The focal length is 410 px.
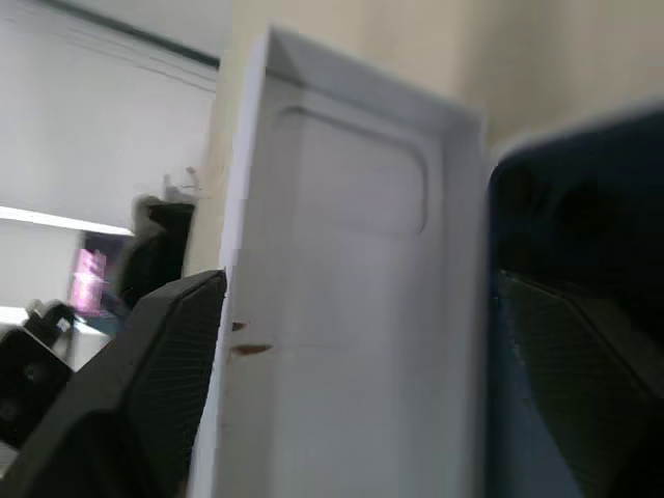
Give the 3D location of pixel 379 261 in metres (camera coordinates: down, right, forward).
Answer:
(0.004, 0.016, 0.125)

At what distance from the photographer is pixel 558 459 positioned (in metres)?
0.087

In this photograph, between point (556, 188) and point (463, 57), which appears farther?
point (463, 57)

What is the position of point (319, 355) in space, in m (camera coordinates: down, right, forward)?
(0.030, -0.002, 0.114)

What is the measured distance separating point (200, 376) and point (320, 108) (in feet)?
0.285

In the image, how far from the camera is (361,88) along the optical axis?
117mm

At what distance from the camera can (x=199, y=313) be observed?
0.267 feet

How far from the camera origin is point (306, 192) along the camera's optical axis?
4.83 inches

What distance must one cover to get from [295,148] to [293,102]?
15 mm

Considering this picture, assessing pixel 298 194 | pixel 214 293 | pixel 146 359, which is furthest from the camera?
pixel 298 194

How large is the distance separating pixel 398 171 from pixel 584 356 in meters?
0.080

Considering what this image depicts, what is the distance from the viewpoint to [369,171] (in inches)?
5.10

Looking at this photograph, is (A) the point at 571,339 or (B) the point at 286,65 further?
(B) the point at 286,65

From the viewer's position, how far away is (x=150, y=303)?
2.90 inches

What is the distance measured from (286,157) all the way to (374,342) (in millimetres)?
61

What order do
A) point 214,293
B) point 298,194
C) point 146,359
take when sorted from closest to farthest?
point 146,359 < point 214,293 < point 298,194

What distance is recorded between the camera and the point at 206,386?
3.33 inches

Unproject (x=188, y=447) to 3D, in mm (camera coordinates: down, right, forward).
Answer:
(36, -25, 73)

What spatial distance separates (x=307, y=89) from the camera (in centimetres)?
12.7

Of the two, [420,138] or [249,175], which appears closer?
[249,175]

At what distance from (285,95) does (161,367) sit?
0.090m

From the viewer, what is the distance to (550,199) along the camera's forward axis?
0.337 ft
